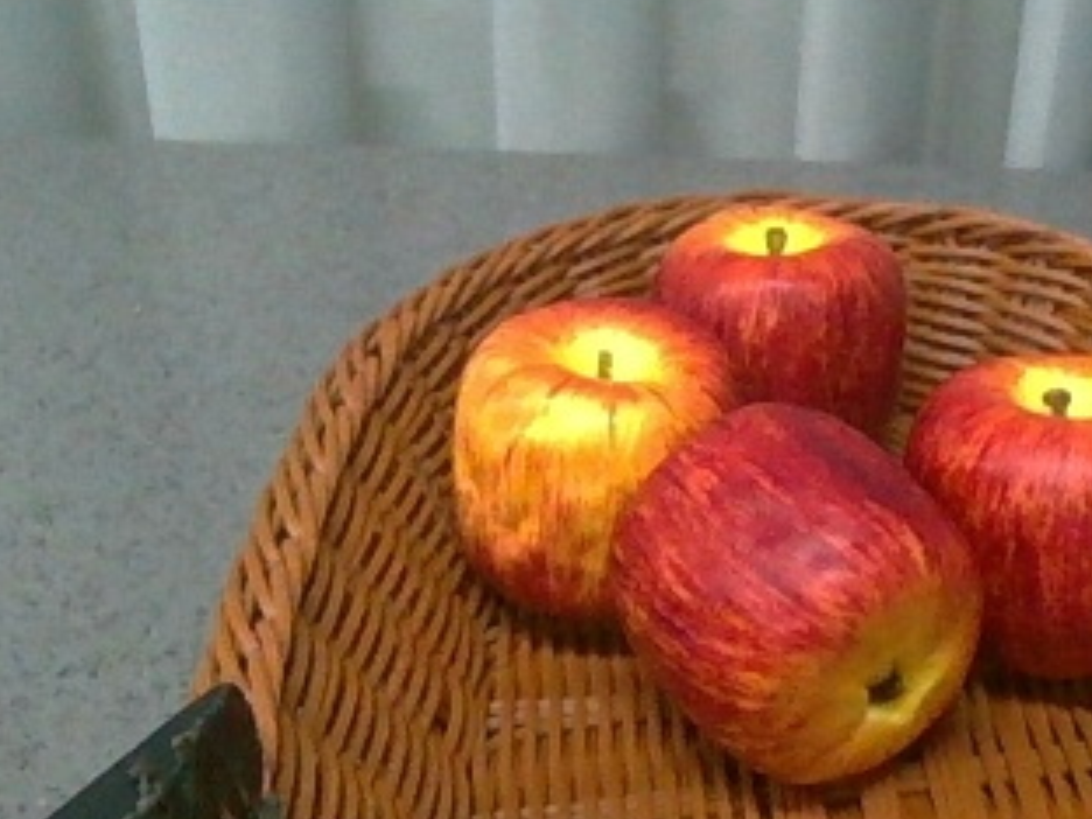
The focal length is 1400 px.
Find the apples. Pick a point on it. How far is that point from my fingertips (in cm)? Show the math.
Where the fingertips would meet: at (820, 707), depth ≈ 10.2 cm
Apples: at (803, 477), depth ≈ 26.9 cm
Forward = object depth - fingertip depth = 26.9 - 10.2 = 16.7 cm
Right of the fingertips ≈ 1.1 cm
Down from the fingertips ≈ -0.9 cm
Straight-line distance = √(forward² + right² + down²) = √(16.7² + 1.1² + (-0.9)²) = 16.8 cm
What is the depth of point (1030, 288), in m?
0.401
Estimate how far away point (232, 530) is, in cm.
38.4
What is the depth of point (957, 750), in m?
0.299
